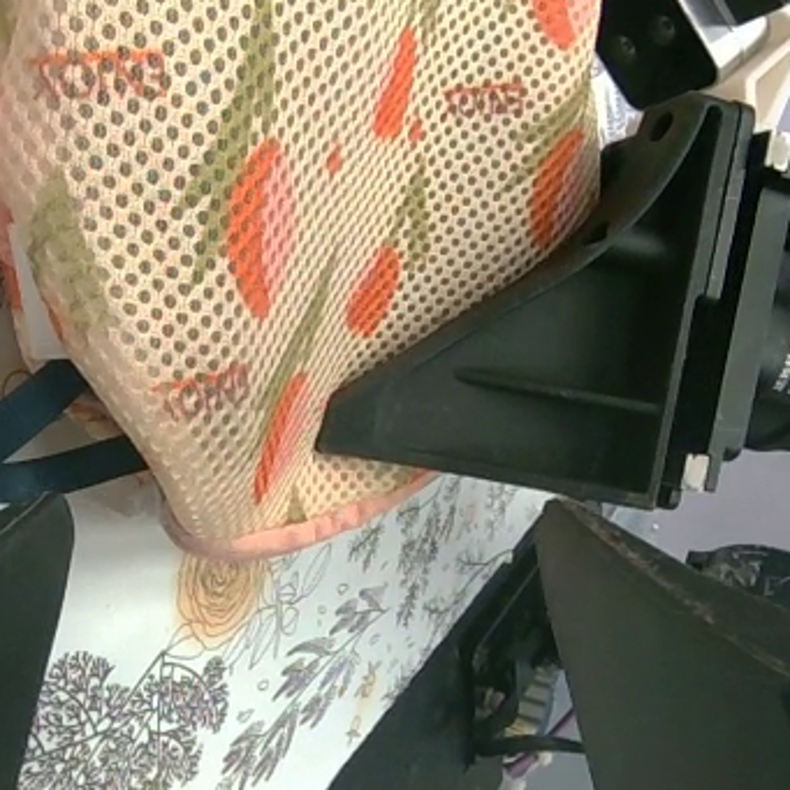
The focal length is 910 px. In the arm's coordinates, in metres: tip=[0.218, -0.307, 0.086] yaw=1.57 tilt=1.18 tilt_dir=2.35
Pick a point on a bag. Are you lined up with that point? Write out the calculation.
Bag: at (290, 112)
Spot straight below the gripper: (96, 483)
Offset right in the image ≈ 0.021 m
Offset up in the image ≈ 0.067 m
Image right, in the arm's axes = (cos(yaw), sin(yaw)) = (cos(1.57), sin(1.57)) = (0.001, 1.000)
Image up, in the arm's axes = (-sin(yaw), cos(yaw)) = (-1.000, 0.001)
Move = offset right × image right + offset up × image up = 0.021 × (0.001, 1.000) + 0.067 × (-1.000, 0.001) = (-0.067, 0.021) m
Target = tip + move = (0.218, -0.307) + (-0.067, 0.021) = (0.151, -0.286) m
Distance to move = √((-0.067)² + 0.021²) = 0.070 m
Lined up (within 0.02 m)? 0.070 ≥ 0.02, so no
